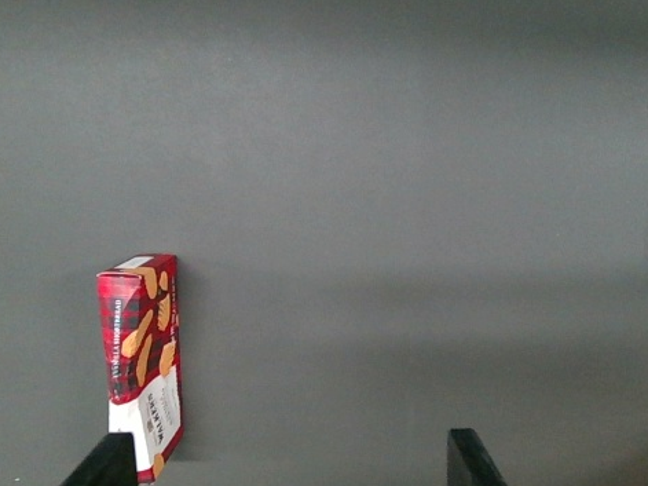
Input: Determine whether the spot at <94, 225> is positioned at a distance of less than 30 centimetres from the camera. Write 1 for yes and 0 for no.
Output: 0
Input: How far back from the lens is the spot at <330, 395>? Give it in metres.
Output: Around 0.558 metres.
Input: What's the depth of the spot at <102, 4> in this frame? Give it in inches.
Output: Approximately 20.1 inches.
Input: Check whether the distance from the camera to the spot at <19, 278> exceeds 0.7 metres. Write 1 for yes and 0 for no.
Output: 0
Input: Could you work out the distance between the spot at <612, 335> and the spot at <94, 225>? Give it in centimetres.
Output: roughly 54.6 centimetres
